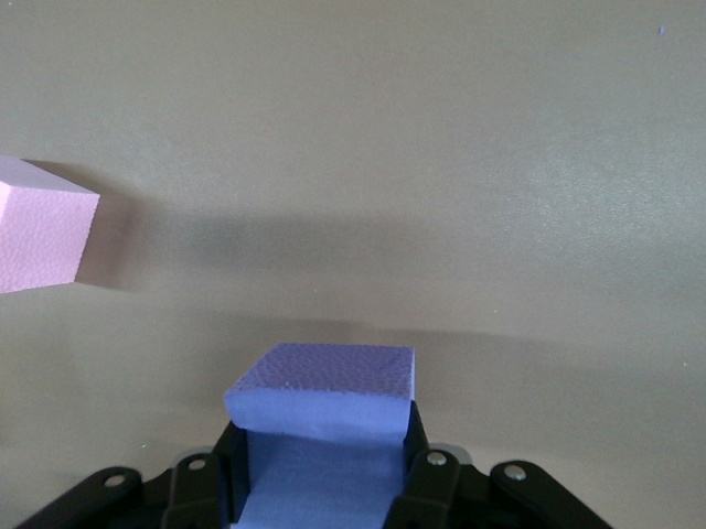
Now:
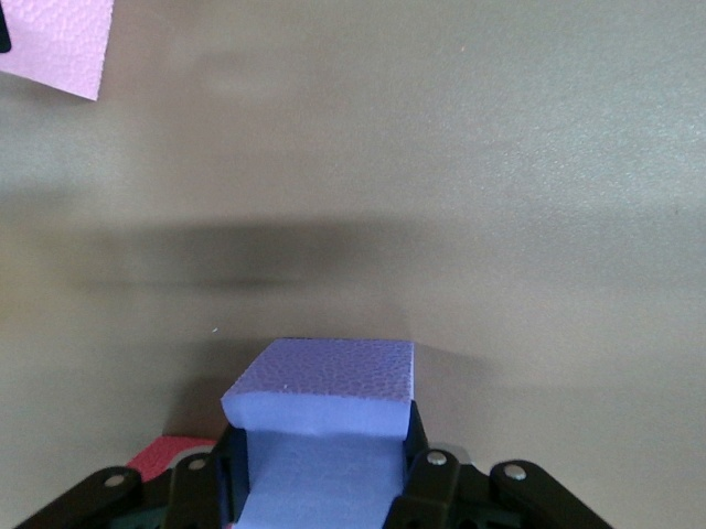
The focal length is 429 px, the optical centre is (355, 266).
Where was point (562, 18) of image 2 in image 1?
[376, 282]
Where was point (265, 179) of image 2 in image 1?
[185, 352]
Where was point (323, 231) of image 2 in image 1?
[221, 392]
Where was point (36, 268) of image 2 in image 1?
[17, 387]
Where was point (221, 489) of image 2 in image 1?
on the gripper
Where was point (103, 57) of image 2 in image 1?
[80, 256]
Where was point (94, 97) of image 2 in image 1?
[72, 280]
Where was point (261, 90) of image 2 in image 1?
[186, 295]
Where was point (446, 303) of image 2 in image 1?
hidden
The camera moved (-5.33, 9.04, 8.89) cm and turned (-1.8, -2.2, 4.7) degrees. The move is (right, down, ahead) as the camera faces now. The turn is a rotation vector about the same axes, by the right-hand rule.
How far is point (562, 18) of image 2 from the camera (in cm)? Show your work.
In image 1: (376, 282)
Lens distortion: small
Without the rotation = (376, 282) rotated by (1.8, 2.2, -4.7) degrees = (393, 266)
Shift in y = 266 - 18 = 248 px
Pixels from centre = 266 - 266 = 0 px
Depth = (focal length * move down - pixels from centre * move ahead) / shift = (429 * 9.04 - 0 * 8.89) / 248 = (3878.16 - 0) / 248 = 3878.16 / 248 = 15.6 cm
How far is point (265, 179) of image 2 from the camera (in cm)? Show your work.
In image 1: (185, 352)
Lens distortion: small
Without the rotation = (185, 352) rotated by (1.8, 2.2, -4.7) degrees = (212, 350)
Shift in y = 350 - 179 = 171 px
Pixels from centre = 350 - 266 = 84 px
Depth = (focal length * move down - pixels from centre * move ahead) / shift = (429 * 9.04 - 84 * 8.89) / 171 = (3878.16 - 746.76) / 171 = 3131.4 / 171 = 18.3 cm
